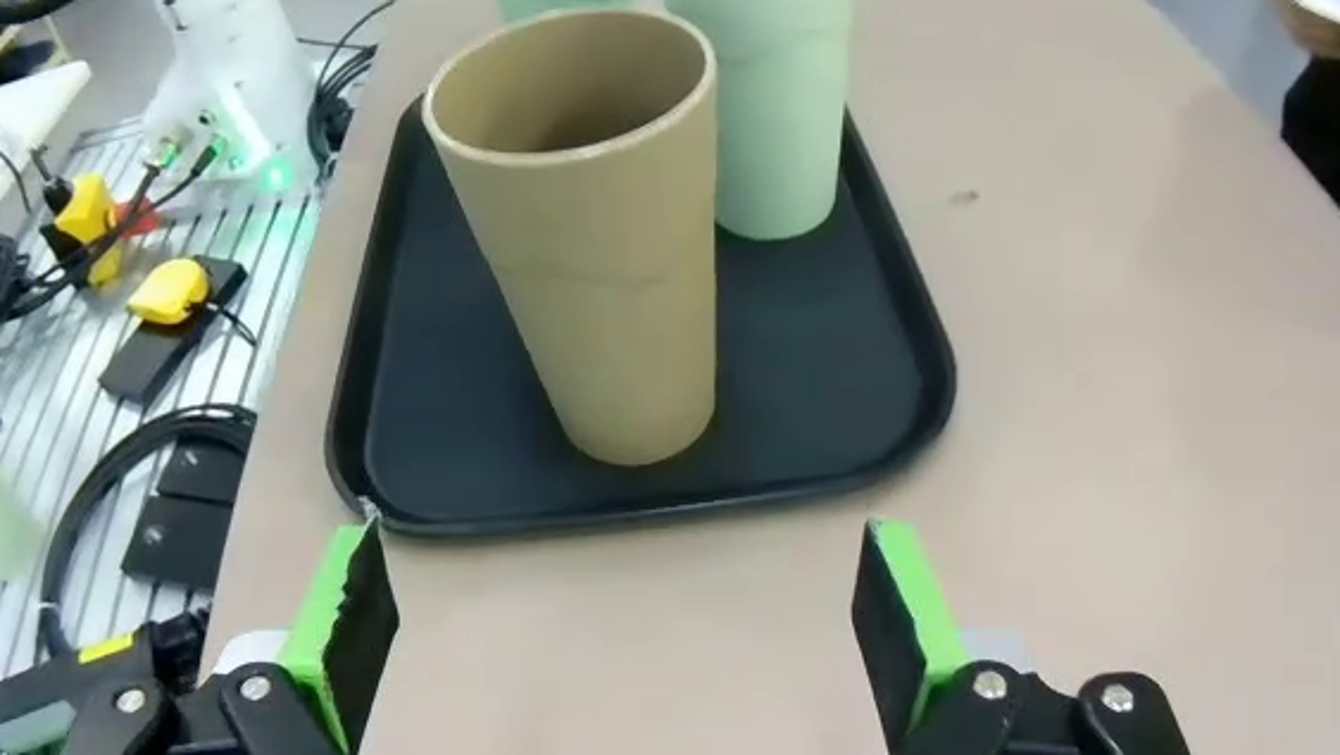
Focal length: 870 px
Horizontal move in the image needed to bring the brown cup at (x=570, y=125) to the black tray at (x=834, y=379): right.
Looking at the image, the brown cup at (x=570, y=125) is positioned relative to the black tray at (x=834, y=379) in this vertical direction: up.
